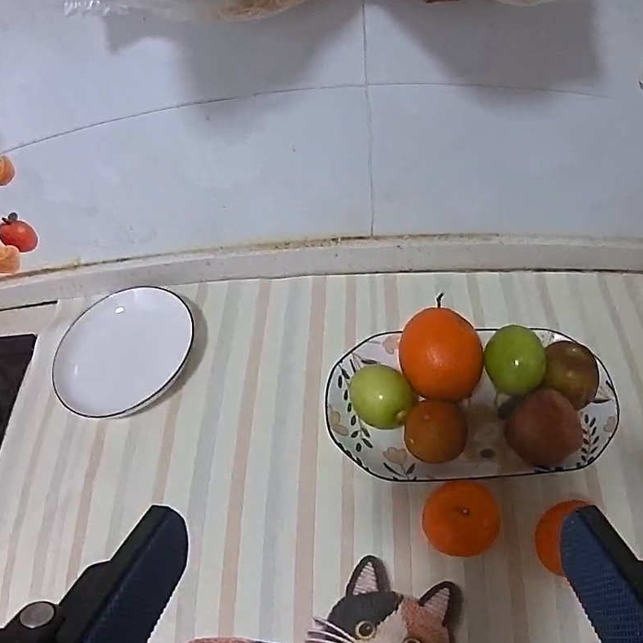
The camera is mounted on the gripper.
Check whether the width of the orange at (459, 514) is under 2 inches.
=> No.
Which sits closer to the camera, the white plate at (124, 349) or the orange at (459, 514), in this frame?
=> orange
